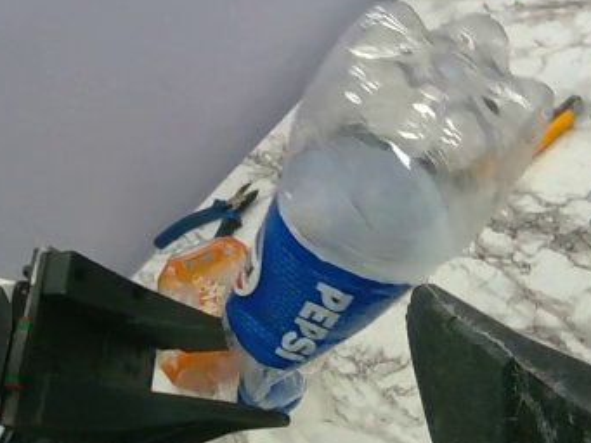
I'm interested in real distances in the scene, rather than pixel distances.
Give an estimate of the distance between pixel (52, 64) and pixel (92, 191). A rough figure will do.
=> About 166 mm.
Please compare pixel (101, 33) and pixel (468, 383) and say which is nearer to the camera.
=> Pixel (468, 383).
From the camera's point of view, is pixel (25, 381) or pixel (442, 49) farther away?
=> Pixel (25, 381).
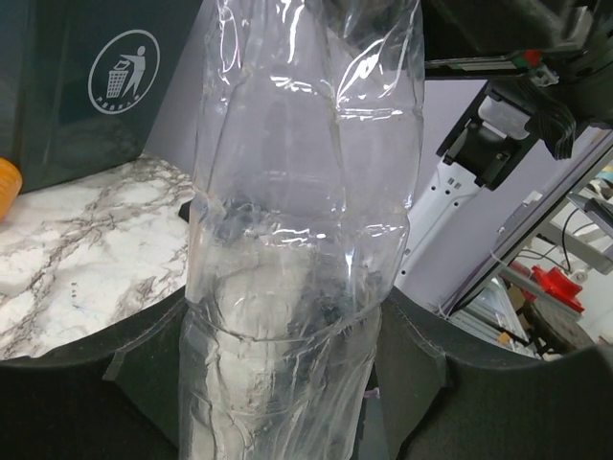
Give an estimate of the distance between pixel (270, 144) and pixel (408, 37). A rough figure will do.
=> About 55 mm.
Please compare pixel (408, 37) and pixel (592, 429) and say which is nearer to the camera.
=> Pixel (592, 429).
From the camera's point of view, is pixel (233, 15) or pixel (504, 169) farther away?
=> Pixel (504, 169).
